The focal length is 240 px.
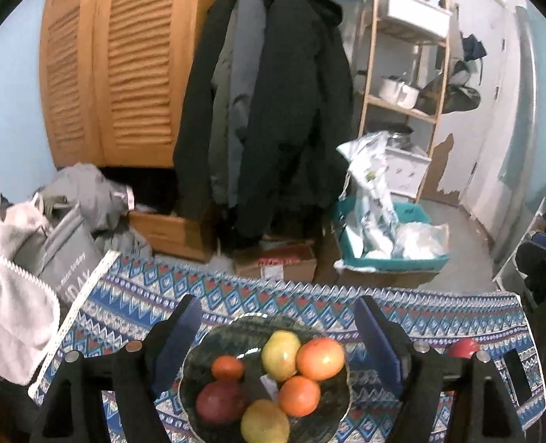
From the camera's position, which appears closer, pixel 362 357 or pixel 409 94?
pixel 362 357

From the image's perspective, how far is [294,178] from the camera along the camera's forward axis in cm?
67.3

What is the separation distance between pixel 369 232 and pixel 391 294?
234 mm

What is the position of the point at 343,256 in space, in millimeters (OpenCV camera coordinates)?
(188, 92, 612)

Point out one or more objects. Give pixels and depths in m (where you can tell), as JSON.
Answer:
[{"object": "bag", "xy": [18, 259]}, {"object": "dark red fruit", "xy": [220, 401], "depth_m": 0.235}, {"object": "red apple", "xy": [462, 347], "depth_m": 0.304}, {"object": "wooden shelf", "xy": [402, 109], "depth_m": 0.661}, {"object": "dark patterned plate", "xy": [329, 434], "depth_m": 0.208}, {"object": "blue patterned tablecloth", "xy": [239, 294], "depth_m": 0.427}]

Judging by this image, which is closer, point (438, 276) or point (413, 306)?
point (413, 306)

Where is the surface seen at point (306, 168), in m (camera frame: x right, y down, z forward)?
(0.094, -0.148, 0.655)

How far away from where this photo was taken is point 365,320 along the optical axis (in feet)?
0.321

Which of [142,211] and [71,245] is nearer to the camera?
[71,245]

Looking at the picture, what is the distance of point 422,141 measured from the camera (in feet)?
3.124

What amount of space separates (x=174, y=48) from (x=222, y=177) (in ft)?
1.309

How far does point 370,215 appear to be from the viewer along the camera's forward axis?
62.4cm

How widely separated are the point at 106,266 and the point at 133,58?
1.925 feet

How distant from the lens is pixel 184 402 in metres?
0.237

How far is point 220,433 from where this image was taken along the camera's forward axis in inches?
8.80

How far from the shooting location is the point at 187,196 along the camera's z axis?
0.646m

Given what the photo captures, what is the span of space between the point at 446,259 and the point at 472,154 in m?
1.451

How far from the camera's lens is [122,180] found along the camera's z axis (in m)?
0.844
